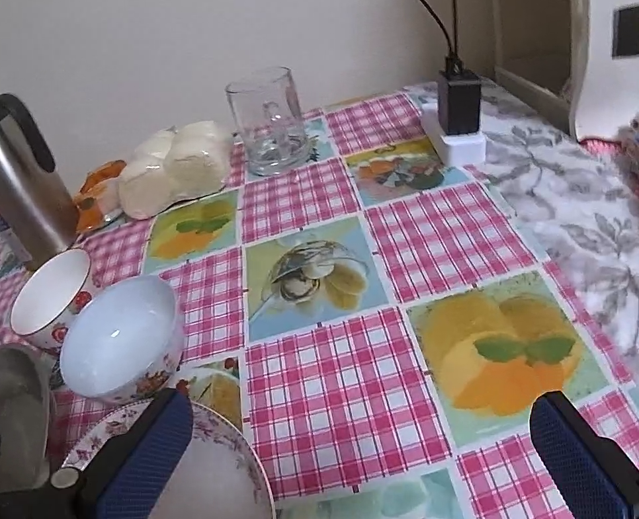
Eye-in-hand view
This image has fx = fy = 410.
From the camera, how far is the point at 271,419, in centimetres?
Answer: 26.0 cm.
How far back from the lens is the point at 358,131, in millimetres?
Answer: 523 mm.
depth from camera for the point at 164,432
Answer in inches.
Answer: 3.7 in.
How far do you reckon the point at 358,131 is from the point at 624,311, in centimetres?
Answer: 39.3 cm.
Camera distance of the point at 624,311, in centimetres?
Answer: 24.2 cm.
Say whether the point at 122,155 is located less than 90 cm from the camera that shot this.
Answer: Yep.
